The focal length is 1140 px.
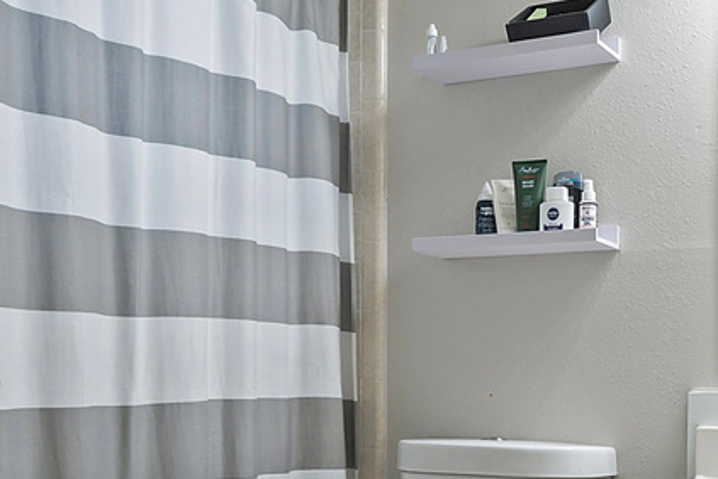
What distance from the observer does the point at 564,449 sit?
216cm

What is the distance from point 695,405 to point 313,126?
3.12 ft

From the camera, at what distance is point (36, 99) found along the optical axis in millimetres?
1747

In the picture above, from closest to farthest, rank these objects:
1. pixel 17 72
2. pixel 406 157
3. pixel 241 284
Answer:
pixel 17 72 < pixel 241 284 < pixel 406 157

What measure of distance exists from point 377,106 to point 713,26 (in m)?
0.74

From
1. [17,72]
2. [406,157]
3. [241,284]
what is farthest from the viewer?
[406,157]

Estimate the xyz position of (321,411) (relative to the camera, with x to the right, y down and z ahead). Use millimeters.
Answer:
(-78, 362, 2378)

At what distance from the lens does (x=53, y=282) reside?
175cm

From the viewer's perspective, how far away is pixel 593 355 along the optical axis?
2323 millimetres

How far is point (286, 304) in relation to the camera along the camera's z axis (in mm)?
2297

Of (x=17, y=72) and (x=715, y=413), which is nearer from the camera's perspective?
(x=17, y=72)

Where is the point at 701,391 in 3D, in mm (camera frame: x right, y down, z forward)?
(658, 293, 2194)

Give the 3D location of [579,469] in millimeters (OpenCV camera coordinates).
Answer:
(418, 437, 2156)

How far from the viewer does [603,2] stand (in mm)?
2292

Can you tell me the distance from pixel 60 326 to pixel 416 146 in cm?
107

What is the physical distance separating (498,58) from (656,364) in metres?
0.69

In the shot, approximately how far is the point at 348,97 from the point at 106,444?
3.55 ft

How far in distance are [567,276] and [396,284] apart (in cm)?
41

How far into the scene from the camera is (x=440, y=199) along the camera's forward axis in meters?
2.53

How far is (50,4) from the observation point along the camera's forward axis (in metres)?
1.78

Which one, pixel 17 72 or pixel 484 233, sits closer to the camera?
pixel 17 72

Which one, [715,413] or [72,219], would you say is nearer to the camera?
[72,219]

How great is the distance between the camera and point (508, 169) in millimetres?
2459
